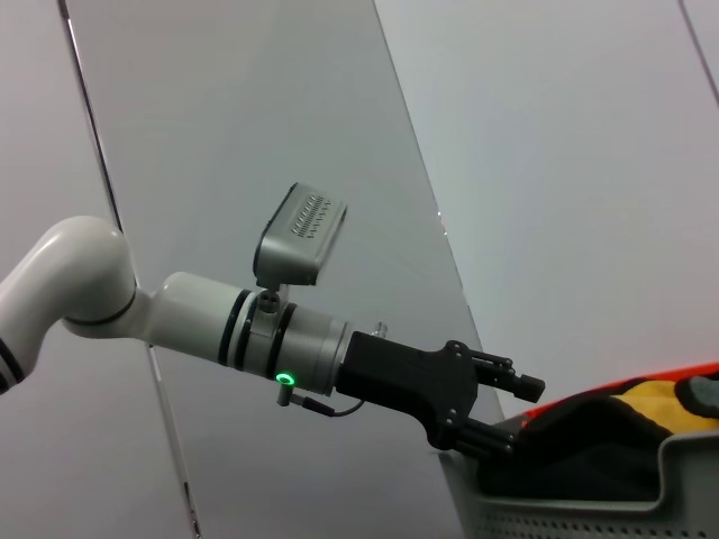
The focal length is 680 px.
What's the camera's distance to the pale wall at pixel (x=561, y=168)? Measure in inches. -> 28.3 in
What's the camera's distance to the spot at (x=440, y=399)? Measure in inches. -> 19.2 in
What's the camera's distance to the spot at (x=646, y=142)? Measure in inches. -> 24.8 in
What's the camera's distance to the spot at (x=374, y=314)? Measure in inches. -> 32.8 in
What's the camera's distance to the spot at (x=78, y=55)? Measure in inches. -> 32.2 in
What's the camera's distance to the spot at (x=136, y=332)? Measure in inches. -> 19.8 in
